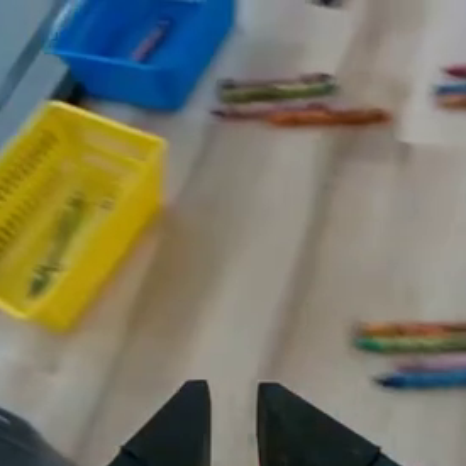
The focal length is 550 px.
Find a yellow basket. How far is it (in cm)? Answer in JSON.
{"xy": [34, 236], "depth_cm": 42.2}
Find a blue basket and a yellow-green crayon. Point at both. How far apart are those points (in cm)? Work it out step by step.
Blue basket: pixel (109, 26), depth ~ 48.4 cm
Yellow-green crayon: pixel (456, 341), depth ~ 31.4 cm
Difference across the image ~ 35.0 cm
Depth difference = 48.4 - 31.4 = 17.0 cm
Straight-line distance = sqrt(difference across the image**2 + depth difference**2) = sqrt(35.0**2 + 17.0**2) = 38.9 cm
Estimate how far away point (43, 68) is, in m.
1.875
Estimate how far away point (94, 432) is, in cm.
34.4
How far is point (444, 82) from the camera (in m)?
0.407
